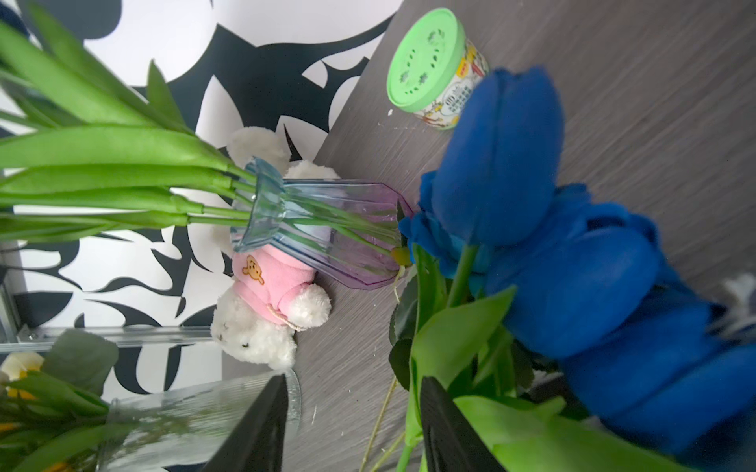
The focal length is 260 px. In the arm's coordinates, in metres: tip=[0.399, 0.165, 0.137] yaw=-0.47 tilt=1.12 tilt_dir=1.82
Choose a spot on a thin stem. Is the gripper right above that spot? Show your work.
Thin stem: at (382, 413)
Spot straight below the gripper: (523, 361)
Error right in the image ≈ -0.126 m
Error up in the image ≈ -0.054 m
Image right, in the arm's axes = (cos(yaw), sin(yaw)) = (cos(-0.47), sin(-0.47)) = (0.892, -0.453)
Image up, in the arm's axes = (-sin(yaw), cos(yaw)) = (0.453, 0.892)
Move = error right * image right + error up * image up = -0.126 * (0.892, -0.453) + (-0.054) * (0.453, 0.892) = (-0.137, 0.009) m
Target = tip + move = (0.399, 0.165) + (-0.137, 0.009) = (0.262, 0.174) m
Length of the move = sqrt((-0.137)^2 + 0.009^2) = 0.137 m
Lined up (within 0.02 m)? 0.137 >= 0.02, so no
